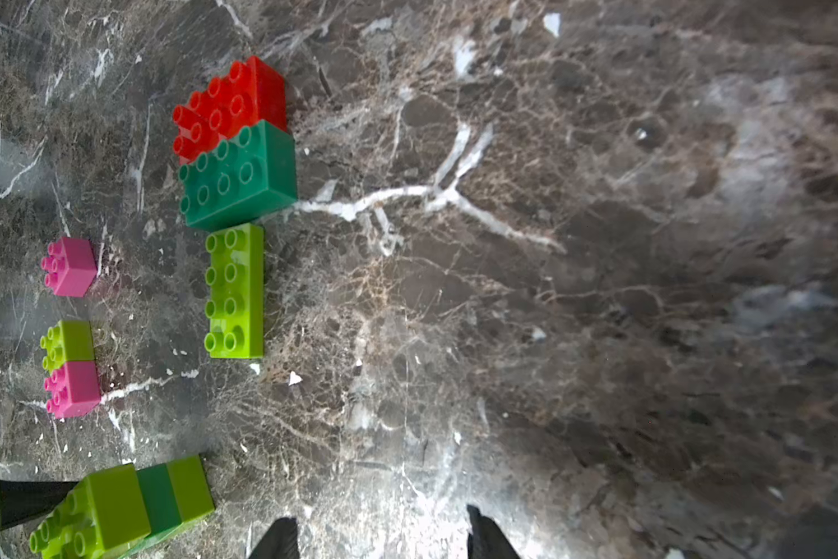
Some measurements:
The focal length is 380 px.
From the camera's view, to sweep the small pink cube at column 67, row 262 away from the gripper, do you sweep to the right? No
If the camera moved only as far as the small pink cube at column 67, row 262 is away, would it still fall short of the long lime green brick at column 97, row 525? No
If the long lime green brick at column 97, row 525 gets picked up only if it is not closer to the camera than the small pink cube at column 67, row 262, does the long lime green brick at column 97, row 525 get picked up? No
